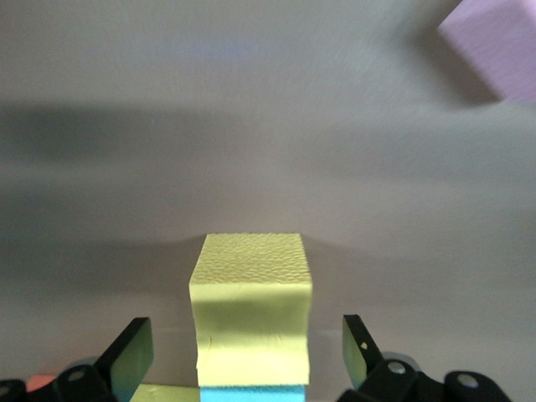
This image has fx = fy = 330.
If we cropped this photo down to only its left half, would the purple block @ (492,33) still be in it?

No.

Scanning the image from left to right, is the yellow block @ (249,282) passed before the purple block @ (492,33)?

Yes.

